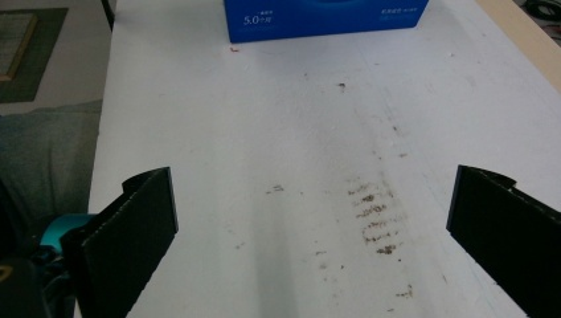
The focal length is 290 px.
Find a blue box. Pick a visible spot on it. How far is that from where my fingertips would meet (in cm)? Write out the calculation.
Where the fingertips would meet: at (302, 180), depth ~ 11.2 cm
Blue box: at (324, 16), depth ~ 34.0 cm
Forward = object depth - fingertip depth = 34.0 - 11.2 = 22.8 cm
Right of the fingertips ~ 4.5 cm
Down from the fingertips ~ -17.8 cm
Total distance = sqrt(forward**2 + right**2 + down**2) = sqrt(22.8**2 + 4.5**2 + (-17.8)**2) = 29.3 cm
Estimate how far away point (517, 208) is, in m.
0.071
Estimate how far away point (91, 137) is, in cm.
37.8
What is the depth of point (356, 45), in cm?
35.6
